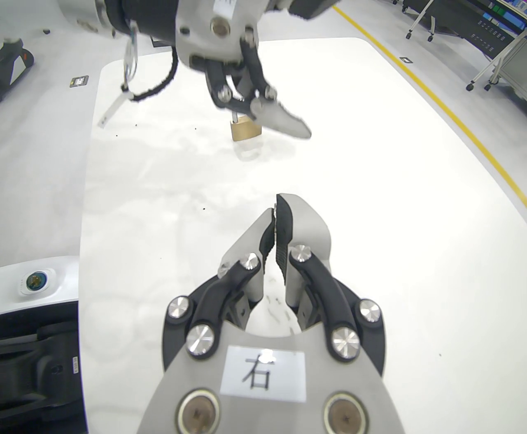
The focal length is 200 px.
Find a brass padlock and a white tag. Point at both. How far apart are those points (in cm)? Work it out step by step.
Brass padlock: at (244, 128), depth ~ 27.6 cm
White tag: at (224, 8), depth ~ 10.9 cm
Gap in the image plane ~ 0.7 cm
Depth gap = 27.6 - 10.9 = 16.7 cm
Distance = sqrt(gap in the image plane**2 + depth gap**2) = sqrt(0.7**2 + 16.7**2) = 16.7 cm
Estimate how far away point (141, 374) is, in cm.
16.5
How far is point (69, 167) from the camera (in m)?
1.014
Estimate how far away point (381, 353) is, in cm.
6.1
